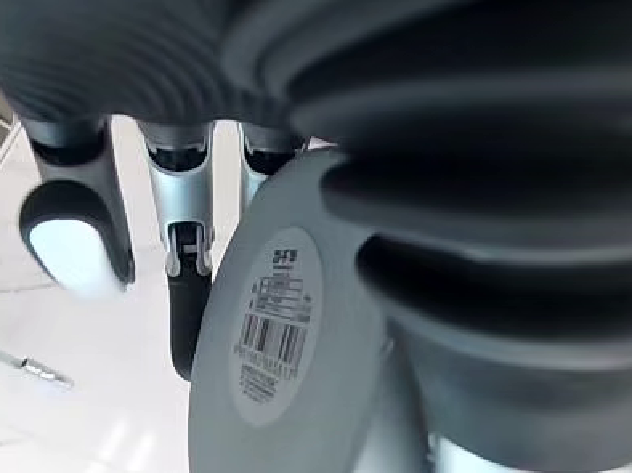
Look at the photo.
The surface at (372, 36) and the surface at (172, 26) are 2.8 centimeters apart.
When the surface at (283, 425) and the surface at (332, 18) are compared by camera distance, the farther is the surface at (283, 425).
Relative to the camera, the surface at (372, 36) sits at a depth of 6.0 centimeters.
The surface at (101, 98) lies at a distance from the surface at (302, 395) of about 6.1 centimeters.
